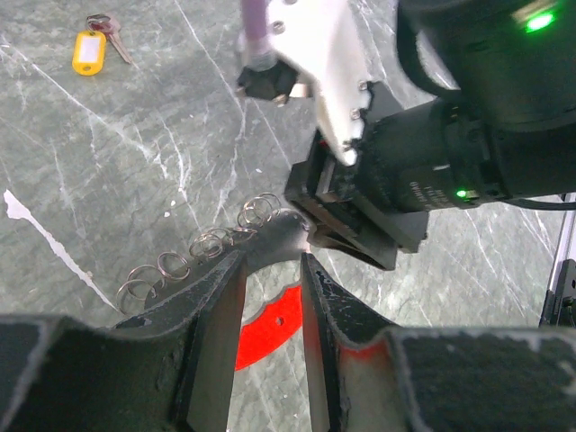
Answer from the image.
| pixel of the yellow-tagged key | (88, 52) |
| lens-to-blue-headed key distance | No blue-headed key visible |
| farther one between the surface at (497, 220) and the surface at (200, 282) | The surface at (497, 220) |
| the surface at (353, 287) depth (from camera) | 31.4 centimetres |
